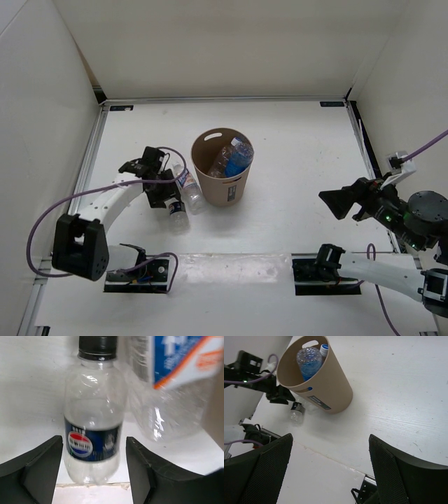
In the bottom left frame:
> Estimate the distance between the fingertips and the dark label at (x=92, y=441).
around 0.9 centimeters
